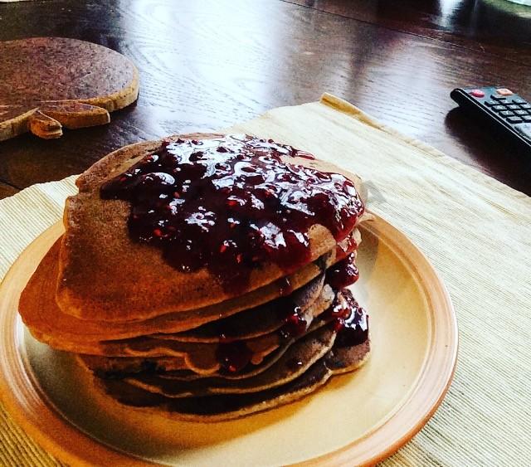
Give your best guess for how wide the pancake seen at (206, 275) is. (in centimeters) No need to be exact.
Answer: The real width of the pancake seen at (206, 275) is roughly 16 centimeters.
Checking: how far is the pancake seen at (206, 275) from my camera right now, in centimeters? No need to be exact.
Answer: The pancake seen at (206, 275) lies at roughly 41 centimeters from the camera.
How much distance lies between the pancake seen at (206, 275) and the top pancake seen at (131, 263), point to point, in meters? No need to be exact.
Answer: The Euclidean distance from the pancake seen at (206, 275) to the top pancake seen at (131, 263) measures 0.04 meters.
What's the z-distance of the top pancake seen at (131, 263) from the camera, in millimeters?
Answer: The top pancake seen at (131, 263) has a depth from the camera of 419 millimeters.
